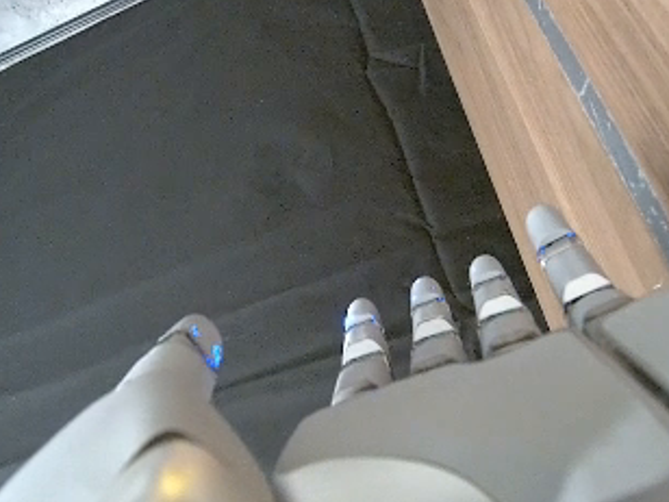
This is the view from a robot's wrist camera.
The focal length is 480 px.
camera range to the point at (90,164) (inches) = 31.4
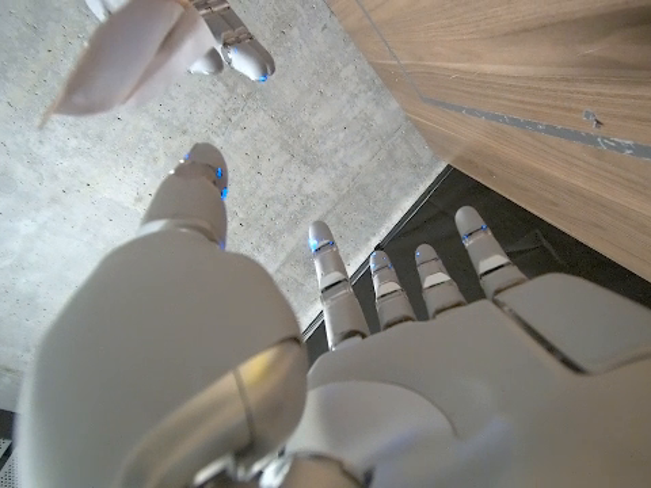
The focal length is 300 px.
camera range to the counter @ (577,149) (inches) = 12.5
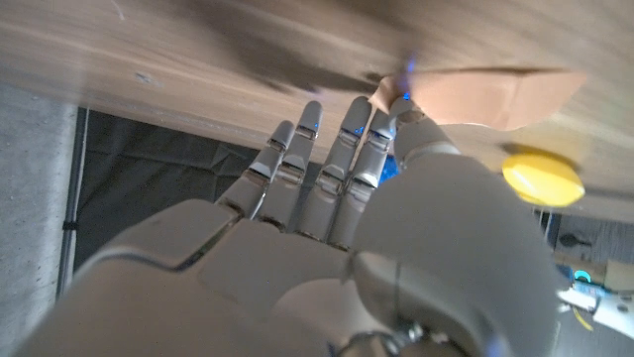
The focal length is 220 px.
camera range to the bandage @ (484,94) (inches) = 4.7
